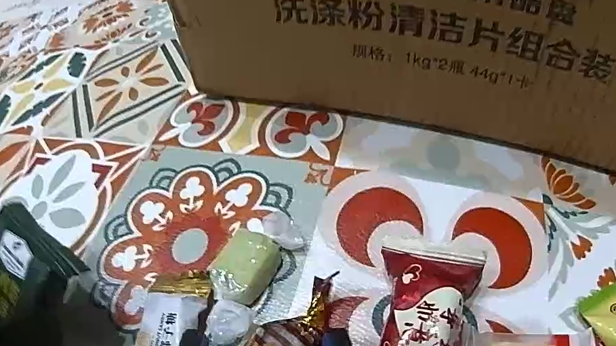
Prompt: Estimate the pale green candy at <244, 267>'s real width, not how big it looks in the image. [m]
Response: 0.020 metres or so.

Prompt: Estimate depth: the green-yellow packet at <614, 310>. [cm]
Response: I'd say 10.7 centimetres.

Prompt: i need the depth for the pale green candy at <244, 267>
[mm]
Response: About 140 millimetres.

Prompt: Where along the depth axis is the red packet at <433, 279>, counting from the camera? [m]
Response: About 0.119 metres.

